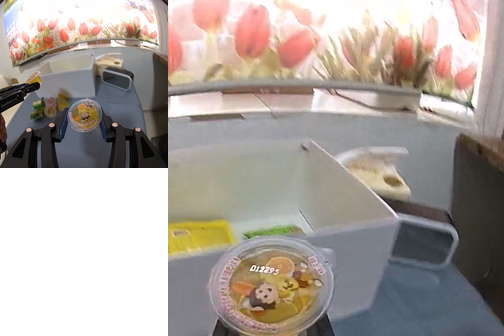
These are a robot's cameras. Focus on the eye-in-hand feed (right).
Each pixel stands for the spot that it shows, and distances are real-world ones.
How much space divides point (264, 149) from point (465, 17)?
0.635 meters

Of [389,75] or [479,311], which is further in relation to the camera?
[389,75]

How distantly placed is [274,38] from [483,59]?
0.561 meters

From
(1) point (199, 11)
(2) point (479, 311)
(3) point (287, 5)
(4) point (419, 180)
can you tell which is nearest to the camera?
(2) point (479, 311)

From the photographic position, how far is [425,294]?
340mm

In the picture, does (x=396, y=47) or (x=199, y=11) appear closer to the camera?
(x=199, y=11)

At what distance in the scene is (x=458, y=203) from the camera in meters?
0.842

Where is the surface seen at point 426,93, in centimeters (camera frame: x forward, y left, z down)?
(69.8, -22.2, -18.8)

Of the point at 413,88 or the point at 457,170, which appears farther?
the point at 457,170

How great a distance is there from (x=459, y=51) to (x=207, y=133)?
0.632 metres

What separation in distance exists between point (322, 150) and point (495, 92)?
611 mm

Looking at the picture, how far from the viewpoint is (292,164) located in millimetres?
417

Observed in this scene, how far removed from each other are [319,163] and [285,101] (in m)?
0.274

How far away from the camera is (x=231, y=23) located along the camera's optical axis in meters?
0.426

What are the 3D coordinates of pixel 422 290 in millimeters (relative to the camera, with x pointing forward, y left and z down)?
(346, -114, 146)

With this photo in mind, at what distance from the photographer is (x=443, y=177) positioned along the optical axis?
30.21 inches

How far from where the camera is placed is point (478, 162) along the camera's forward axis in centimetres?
80.6

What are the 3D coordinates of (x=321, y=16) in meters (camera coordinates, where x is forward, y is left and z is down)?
(0.494, 0.013, -0.276)

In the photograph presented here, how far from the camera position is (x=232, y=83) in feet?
1.530

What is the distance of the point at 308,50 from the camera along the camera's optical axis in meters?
0.514

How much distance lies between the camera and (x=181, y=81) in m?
0.426

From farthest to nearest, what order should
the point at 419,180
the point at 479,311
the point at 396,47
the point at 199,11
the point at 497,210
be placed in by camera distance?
the point at 497,210
the point at 419,180
the point at 396,47
the point at 199,11
the point at 479,311

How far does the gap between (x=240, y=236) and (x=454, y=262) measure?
85.2cm
